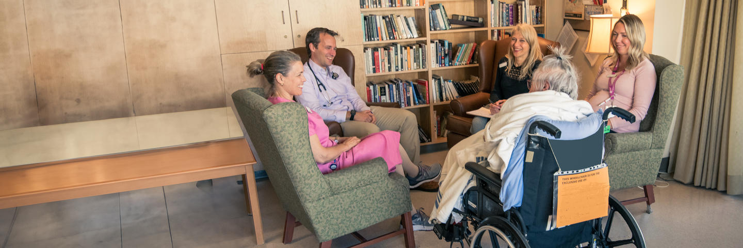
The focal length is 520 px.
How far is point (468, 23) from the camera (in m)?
4.891
